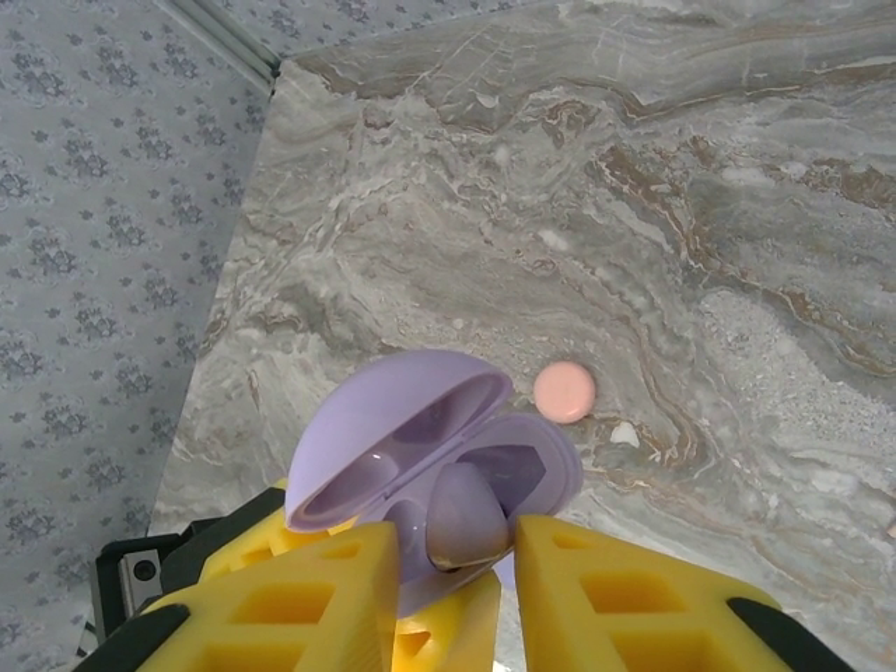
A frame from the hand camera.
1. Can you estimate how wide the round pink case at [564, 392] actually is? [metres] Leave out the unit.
0.048
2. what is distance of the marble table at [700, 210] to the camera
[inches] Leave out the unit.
17.0
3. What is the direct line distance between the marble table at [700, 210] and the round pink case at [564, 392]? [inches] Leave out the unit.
7.1
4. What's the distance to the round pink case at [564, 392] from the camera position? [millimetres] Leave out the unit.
428
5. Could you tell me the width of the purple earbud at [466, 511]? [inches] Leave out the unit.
0.5
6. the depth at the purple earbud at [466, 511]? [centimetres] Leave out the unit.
9.2
